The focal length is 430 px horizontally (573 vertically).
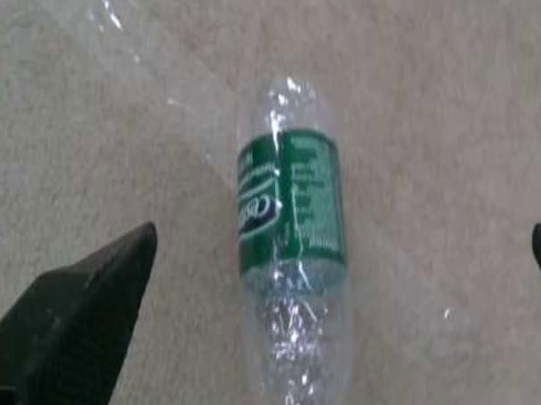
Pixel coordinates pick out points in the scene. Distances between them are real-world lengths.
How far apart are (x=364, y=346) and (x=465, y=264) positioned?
9.3cm

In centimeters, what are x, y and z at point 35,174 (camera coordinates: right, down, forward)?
(-13.3, -1.2, 25.6)

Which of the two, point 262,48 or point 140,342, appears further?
point 262,48

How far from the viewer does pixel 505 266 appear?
0.300 meters

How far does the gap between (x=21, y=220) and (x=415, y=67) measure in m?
0.278

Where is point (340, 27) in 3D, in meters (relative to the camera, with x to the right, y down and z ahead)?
(0.053, -0.100, 0.331)

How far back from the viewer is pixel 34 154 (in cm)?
26.0

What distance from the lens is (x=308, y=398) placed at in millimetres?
216

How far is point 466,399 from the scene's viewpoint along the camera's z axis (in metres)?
0.262

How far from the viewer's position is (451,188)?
311mm

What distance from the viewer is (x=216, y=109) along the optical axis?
296mm

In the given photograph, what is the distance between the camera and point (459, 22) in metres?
0.360

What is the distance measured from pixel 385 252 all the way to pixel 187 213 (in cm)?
13.1

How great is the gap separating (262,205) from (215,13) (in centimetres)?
13.4

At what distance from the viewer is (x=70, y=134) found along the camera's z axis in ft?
0.887

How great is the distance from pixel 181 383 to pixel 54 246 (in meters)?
0.089

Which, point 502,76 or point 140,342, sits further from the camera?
point 502,76

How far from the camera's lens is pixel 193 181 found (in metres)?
0.280

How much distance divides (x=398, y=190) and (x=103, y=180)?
0.193 metres

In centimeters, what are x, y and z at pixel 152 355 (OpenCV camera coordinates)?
(-6.4, 6.3, 23.9)

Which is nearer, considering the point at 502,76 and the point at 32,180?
the point at 32,180
